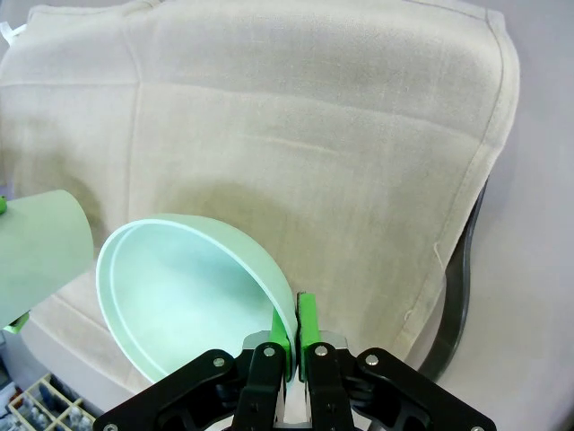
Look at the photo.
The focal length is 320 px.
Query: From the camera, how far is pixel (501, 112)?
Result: 124 mm
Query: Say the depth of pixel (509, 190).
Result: 142 mm
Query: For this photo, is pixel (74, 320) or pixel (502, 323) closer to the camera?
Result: pixel (502, 323)
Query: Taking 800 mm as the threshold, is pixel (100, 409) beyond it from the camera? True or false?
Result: false
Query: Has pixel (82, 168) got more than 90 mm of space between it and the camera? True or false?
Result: true
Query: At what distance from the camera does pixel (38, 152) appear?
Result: 229 mm
